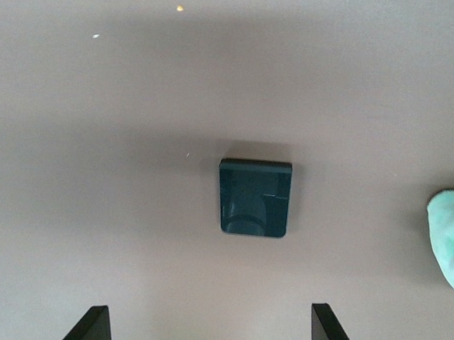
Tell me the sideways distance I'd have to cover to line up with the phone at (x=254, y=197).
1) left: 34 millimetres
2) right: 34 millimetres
2)
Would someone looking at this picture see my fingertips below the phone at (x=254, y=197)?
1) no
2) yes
2)
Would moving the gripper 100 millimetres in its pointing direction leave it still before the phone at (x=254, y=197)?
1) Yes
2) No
1)
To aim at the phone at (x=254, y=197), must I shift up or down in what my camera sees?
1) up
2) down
1)
